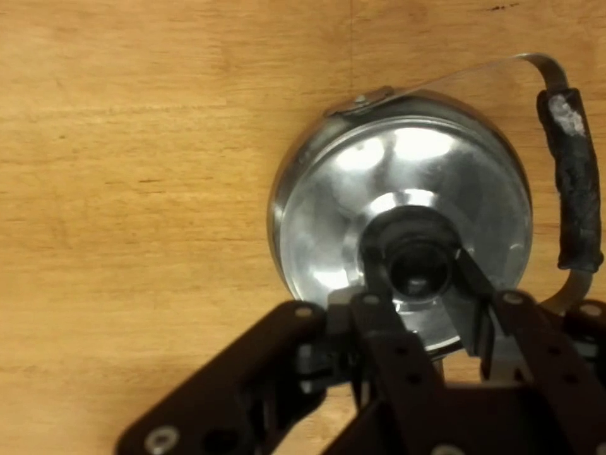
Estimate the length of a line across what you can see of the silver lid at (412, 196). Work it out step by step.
Real span ≈ 9.9 cm
Endpoints: (269, 210), (526, 185)
Apparent span = √((526 − 269)² + (210 − 185)²) = 258 px
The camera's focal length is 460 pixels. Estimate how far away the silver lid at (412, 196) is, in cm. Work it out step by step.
Depth = focal length × real span ÷ apparent span = 460 × 9.9 ÷ 258 = 17.7 cm
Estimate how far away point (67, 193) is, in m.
0.254
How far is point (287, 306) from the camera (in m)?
0.121
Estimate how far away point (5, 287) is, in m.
0.274
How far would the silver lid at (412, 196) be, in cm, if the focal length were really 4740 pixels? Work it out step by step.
Depth = focal length × real span ÷ apparent span = 4740 × 9.9 ÷ 258 = 181.9 cm
